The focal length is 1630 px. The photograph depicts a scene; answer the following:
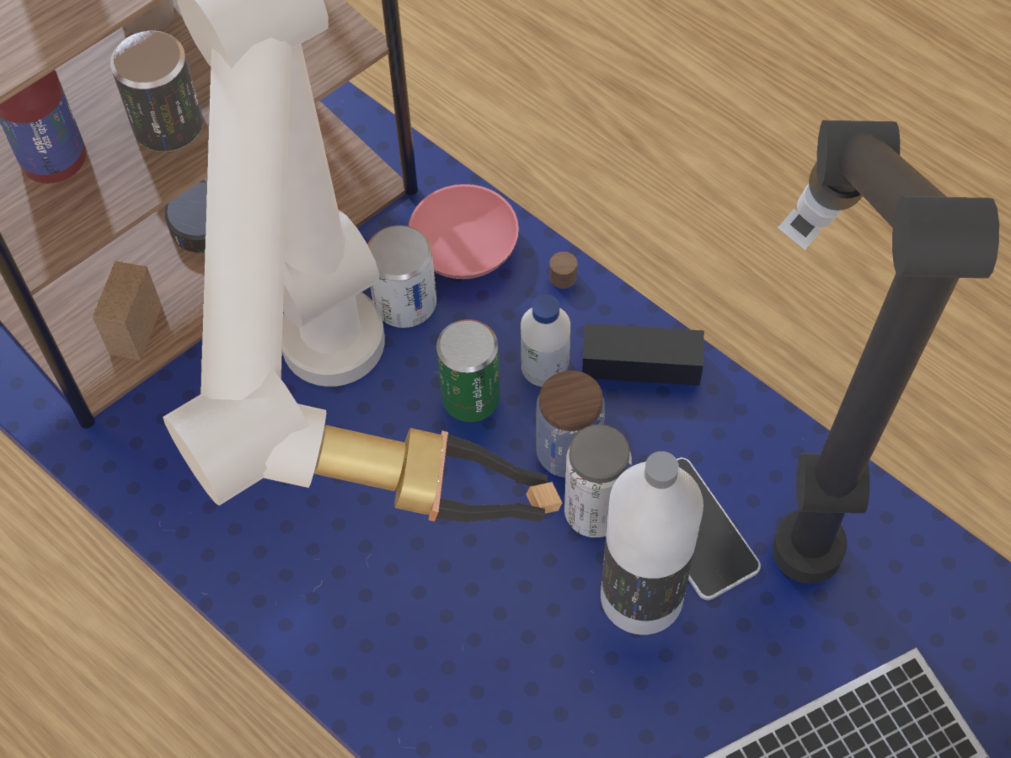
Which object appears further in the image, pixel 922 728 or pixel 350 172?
pixel 350 172

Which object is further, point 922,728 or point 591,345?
point 591,345

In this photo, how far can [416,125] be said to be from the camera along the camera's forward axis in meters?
3.224

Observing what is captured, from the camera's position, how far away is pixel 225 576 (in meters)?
1.751

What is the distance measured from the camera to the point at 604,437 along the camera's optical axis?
1659 millimetres

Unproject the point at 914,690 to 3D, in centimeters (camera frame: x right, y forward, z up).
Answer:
(41.6, 166.0, -31.7)

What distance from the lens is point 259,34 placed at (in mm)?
1390

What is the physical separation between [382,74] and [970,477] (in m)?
1.391

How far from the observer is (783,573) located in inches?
68.44

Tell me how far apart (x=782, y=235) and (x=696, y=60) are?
45.0 centimetres

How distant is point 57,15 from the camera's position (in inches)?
57.08

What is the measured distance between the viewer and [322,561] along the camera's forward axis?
1.758 meters

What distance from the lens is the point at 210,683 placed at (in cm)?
267.0

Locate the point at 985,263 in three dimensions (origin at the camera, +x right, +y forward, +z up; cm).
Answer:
(33.6, 114.2, 8.1)

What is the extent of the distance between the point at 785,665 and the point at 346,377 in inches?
22.78

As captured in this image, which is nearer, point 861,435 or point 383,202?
point 861,435

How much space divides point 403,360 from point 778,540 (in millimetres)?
474
